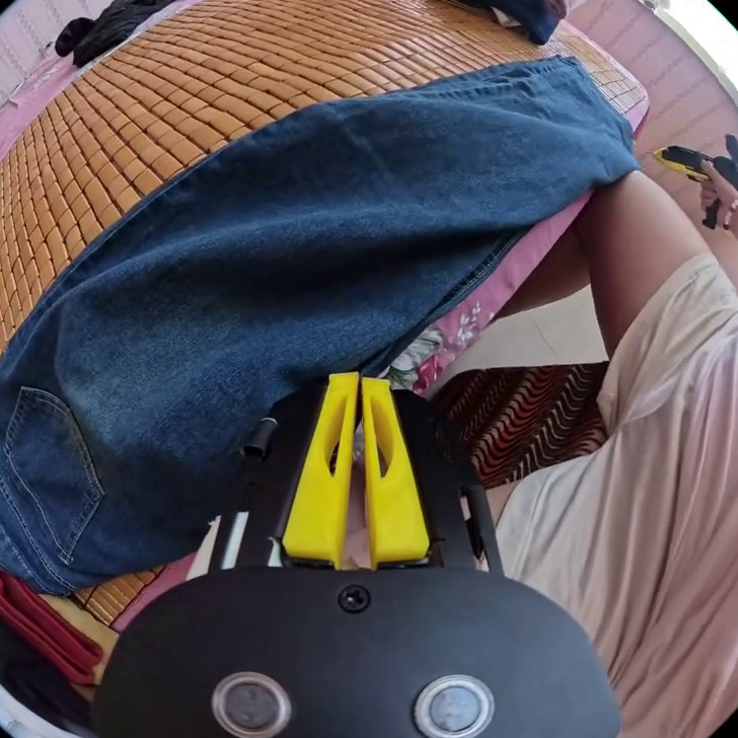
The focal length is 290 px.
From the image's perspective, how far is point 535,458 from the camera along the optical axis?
1.099 feet

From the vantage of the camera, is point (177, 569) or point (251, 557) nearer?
point (251, 557)

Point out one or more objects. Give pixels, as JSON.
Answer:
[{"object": "black garment", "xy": [114, 20]}, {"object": "dark blue jeans", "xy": [302, 223]}, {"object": "bamboo mat", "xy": [179, 81]}]

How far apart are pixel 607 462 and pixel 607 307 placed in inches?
9.80

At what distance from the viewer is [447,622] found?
0.04 meters

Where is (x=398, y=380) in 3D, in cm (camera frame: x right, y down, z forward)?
(2.6, 1.0, 24.6)

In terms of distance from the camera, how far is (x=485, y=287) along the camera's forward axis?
26.2cm

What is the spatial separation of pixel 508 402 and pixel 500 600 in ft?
1.59

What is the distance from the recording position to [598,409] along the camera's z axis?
284mm

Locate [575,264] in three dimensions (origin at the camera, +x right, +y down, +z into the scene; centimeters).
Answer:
(38.6, -19.7, 43.3)

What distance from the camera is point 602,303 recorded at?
0.34 meters

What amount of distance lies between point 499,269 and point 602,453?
0.21 meters

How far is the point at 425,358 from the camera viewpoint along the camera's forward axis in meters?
0.25

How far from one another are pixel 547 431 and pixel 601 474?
0.535ft

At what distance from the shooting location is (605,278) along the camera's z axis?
32.2 cm

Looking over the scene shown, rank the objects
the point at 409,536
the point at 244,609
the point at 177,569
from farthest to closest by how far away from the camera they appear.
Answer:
the point at 177,569 > the point at 409,536 > the point at 244,609

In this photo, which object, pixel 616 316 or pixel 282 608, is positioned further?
pixel 616 316

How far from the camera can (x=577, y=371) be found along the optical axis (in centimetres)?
35.6
